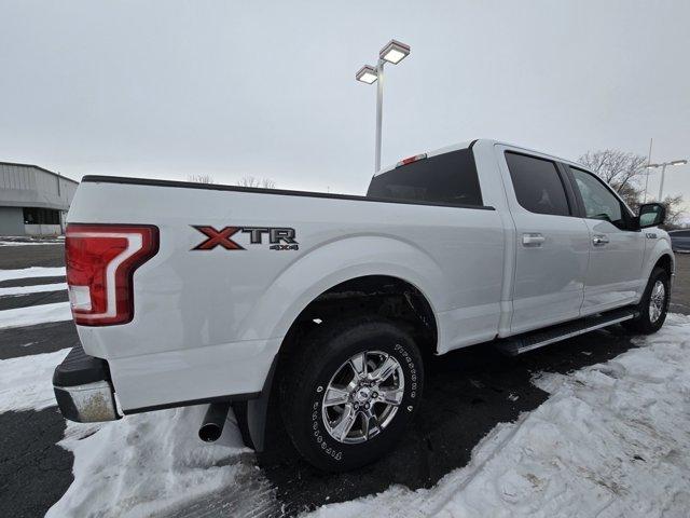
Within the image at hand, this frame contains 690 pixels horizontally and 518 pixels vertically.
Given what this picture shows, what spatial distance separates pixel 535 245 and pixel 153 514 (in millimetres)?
2868

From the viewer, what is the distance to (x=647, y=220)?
3.60 m

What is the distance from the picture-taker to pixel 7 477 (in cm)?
190

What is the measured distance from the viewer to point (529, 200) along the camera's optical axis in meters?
2.73

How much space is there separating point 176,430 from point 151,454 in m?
0.23

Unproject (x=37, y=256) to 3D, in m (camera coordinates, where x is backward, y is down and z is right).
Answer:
(-13.55, -0.11, -12.45)

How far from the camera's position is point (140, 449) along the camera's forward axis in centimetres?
208

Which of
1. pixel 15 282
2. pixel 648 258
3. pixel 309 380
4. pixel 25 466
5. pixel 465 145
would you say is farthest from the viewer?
pixel 15 282

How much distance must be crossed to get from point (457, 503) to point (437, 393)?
1178 millimetres

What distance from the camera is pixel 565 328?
304 centimetres

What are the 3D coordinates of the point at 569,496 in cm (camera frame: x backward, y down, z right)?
(-171, 121, 115)

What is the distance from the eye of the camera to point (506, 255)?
2373 mm

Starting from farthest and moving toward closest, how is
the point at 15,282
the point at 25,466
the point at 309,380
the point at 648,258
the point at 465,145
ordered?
the point at 15,282 → the point at 648,258 → the point at 465,145 → the point at 25,466 → the point at 309,380

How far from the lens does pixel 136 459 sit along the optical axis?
6.55 ft

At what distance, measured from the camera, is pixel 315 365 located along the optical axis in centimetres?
170

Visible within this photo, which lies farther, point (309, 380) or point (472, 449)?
point (472, 449)

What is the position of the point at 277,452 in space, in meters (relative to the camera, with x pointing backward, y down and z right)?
(-2.10, 1.21, -0.42)

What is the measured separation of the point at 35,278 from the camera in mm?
8227

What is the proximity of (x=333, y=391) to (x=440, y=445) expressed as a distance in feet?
2.91

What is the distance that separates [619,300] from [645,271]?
0.70 meters

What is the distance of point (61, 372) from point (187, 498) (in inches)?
36.5

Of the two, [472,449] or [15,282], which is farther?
[15,282]
